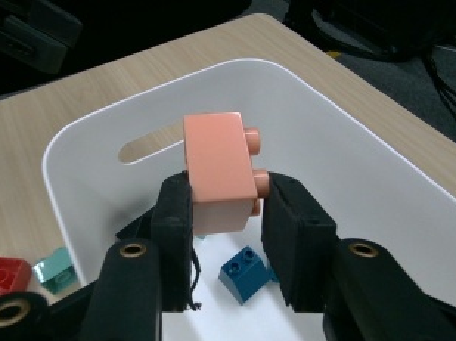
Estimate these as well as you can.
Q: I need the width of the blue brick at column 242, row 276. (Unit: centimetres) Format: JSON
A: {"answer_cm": 3.7}
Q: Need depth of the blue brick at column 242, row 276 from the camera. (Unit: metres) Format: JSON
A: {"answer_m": 0.256}
